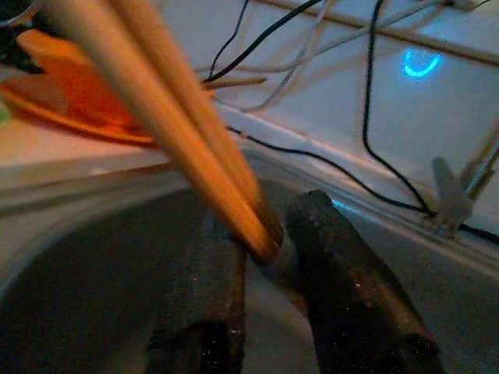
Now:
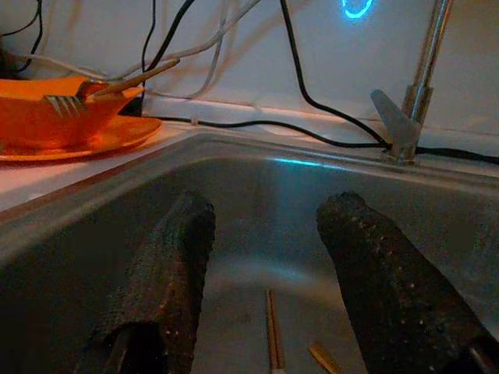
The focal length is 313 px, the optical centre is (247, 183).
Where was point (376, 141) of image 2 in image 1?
[420, 205]
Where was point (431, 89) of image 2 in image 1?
[493, 171]
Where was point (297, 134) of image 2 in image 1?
[340, 175]
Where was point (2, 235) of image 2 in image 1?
[70, 205]
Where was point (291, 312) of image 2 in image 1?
[291, 350]
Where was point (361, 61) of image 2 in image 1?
[425, 123]
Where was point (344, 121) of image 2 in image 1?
[392, 177]
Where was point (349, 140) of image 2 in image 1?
[391, 196]
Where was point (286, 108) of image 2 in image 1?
[337, 147]
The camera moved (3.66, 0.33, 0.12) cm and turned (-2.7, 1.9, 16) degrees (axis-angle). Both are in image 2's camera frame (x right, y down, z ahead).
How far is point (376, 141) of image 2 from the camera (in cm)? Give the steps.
Same point in image 1: (420, 205)
Lens distortion: small
Corrected for the turn = (420, 205) rotated by (2.7, -1.9, -16) degrees = (404, 144)
Parallax in x = 404 − 376 = 28 px
Pixels from centre = 404 − 247 = 157 px
Depth = (focal length × move right − pixels from centre × move ahead) ÷ parallax = (313 × 3.66 − 157 × 0.12) ÷ 28 = (1145.58 − 18.84) ÷ 28 = 1126.74 ÷ 28 = 40.2 cm
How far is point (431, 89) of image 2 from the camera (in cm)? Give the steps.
Same point in image 1: (493, 171)
Lens distortion: small
Corrected for the turn = (493, 171) rotated by (2.7, -1.9, -16) degrees = (464, 92)
Parallax in x = 464 − 431 = 33 px
Pixels from centre = 464 − 247 = 217 px
Depth = (focal length × move right − pixels from centre × move ahead) ÷ parallax = (313 × 3.66 − 217 × 0.12) ÷ 33 = (1145.58 − 26.04) ÷ 33 = 1119.54 ÷ 33 = 33.9 cm
